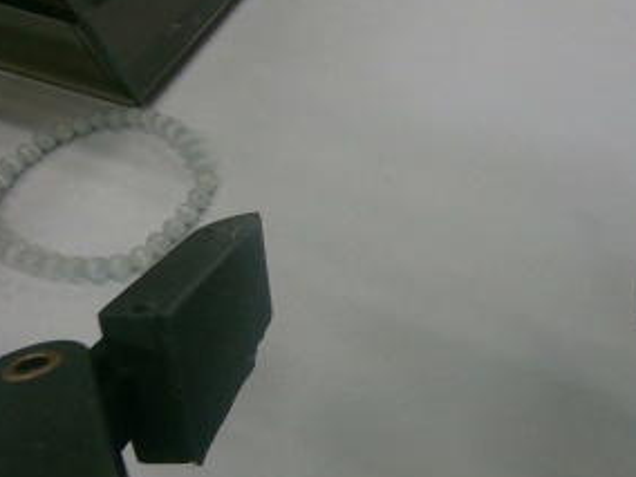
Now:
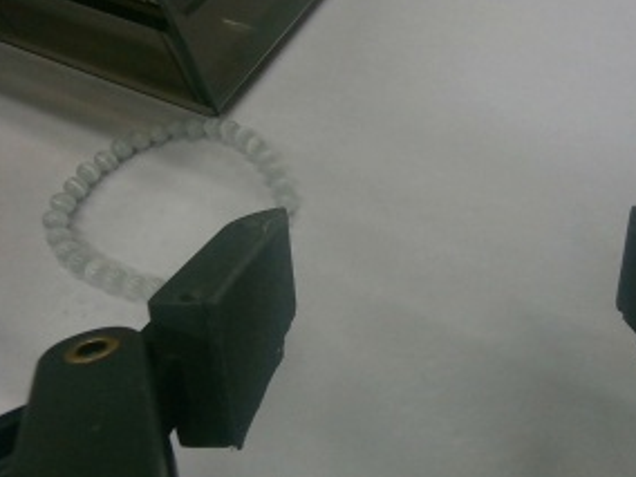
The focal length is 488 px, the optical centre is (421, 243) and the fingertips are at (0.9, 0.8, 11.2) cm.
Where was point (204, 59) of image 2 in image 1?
[121, 51]
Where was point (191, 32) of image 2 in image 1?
[102, 23]
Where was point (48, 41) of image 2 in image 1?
out of view
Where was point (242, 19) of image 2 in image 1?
[159, 12]
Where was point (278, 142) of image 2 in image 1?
[201, 128]
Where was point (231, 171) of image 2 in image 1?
[154, 157]
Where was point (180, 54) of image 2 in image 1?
[93, 46]
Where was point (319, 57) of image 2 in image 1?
[241, 49]
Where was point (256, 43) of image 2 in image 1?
[176, 37]
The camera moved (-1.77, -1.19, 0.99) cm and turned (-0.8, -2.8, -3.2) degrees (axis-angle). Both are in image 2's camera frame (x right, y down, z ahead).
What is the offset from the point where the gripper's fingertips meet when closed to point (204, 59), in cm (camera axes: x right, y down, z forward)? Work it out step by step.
In image 1: (121, 51)
Lens distortion: small
Without the rotation = (121, 51) rotated by (0.8, 2.8, 3.2) degrees = (162, 33)
Disparity in x = 162 − 204 = -42 px
Pixels from centre = 162 − 421 = -259 px
Depth = (focal length × move right − pixels from centre × move ahead) ÷ disparity = (488 × (-1.77) − (-259) × 0.99) ÷ (-42) = (-863.76 − (-256.41)) ÷ (-42) = -607.35 ÷ (-42) = 14.5 cm
Right of the camera = (x − centre x) × depth ÷ focal length = (204 − 421) × 14.5 ÷ 488 = -6.4 cm
Down from the camera = (y − centre y) × depth ÷ focal length = (59 − 243) × 14.5 ÷ 488 = -5.5 cm
From the fingertips = (right, down, depth) − fingertips = (-6.4, -5.5, 14.5) − (0.9, 0.8, 11.2) = (-7.3, -6.3, 3.3) cm
Between the fingers? no
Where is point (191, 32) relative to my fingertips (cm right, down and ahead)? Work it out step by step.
In image 1: (102, 23)
Lens distortion: small
Without the rotation = (102, 23) rotated by (0.8, 2.8, 3.2) degrees = (146, 5)
Disparity in x = 146 − 191 = -45 px
Pixels from centre = 146 − 421 = -275 px
Depth = (focal length × move right − pixels from centre × move ahead) ÷ disparity = (488 × (-1.77) − (-275) × 0.99) ÷ (-45) = (-863.76 − (-272.25)) ÷ (-45) = -591.51 ÷ (-45) = 13.1 cm
Right of the camera = (x − centre x) × depth ÷ focal length = (191 − 421) × 13.1 ÷ 488 = -6.2 cm
Down from the camera = (y − centre y) × depth ÷ focal length = (32 − 243) × 13.1 ÷ 488 = -5.7 cm
From the fingertips = (right, down, depth) − fingertips = (-6.2, -5.7, 13.1) − (0.9, 0.8, 11.2) = (-7.1, -6.5, 1.9) cm
Between the fingers? no
